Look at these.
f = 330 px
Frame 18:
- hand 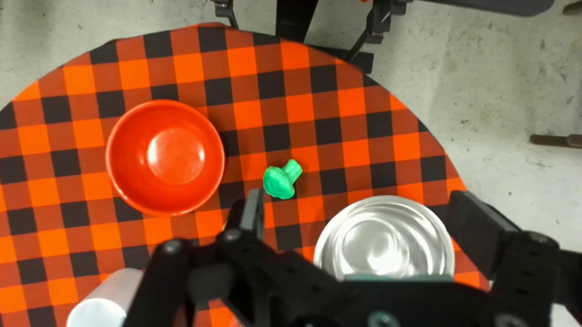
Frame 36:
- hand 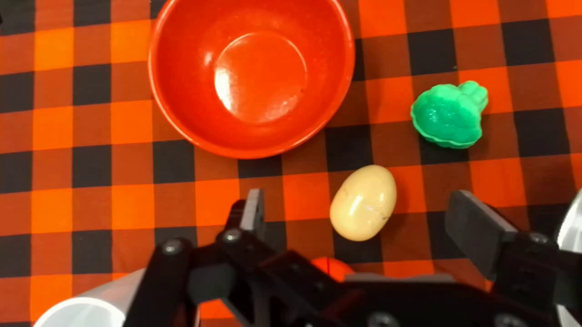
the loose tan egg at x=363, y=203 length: 6.3 cm.
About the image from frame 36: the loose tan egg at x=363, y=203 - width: 4.3 cm.
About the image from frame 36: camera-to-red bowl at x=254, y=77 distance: 30.8 cm.
